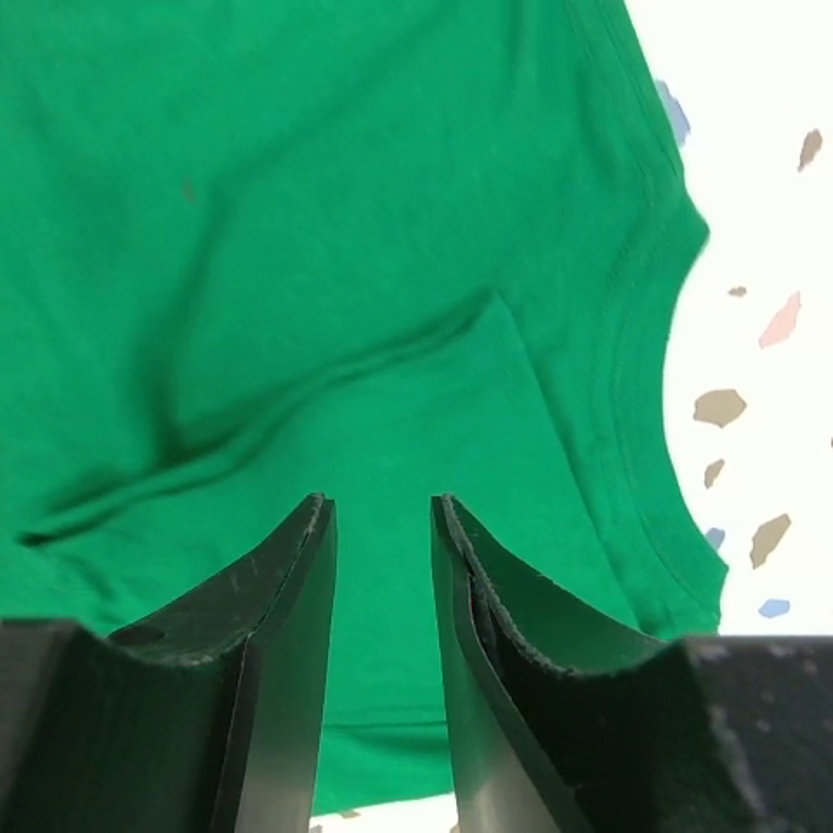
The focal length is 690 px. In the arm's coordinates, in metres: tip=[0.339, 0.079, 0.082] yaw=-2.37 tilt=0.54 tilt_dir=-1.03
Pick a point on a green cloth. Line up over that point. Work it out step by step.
Green cloth: at (174, 268)
Where the gripper would land: (352, 407)
Offset right in the image ≈ -0.049 m
Offset up in the image ≈ 0.045 m
Image right, in the arm's axes = (cos(yaw), sin(yaw)) = (cos(-2.37), sin(-2.37)) = (-0.717, -0.697)
Image up, in the arm's axes = (-sin(yaw), cos(yaw)) = (0.697, -0.717)
Move = offset right × image right + offset up × image up = -0.049 × (-0.717, -0.697) + 0.045 × (0.697, -0.717) = (0.066, 0.002) m
Goal = tip + move = (0.339, 0.079) + (0.066, 0.002) = (0.405, 0.081) m
Distance to move = √(0.066² + 0.002²) = 0.066 m
Already lined up (within 0.02 m)? 0.066 ≥ 0.02, so no
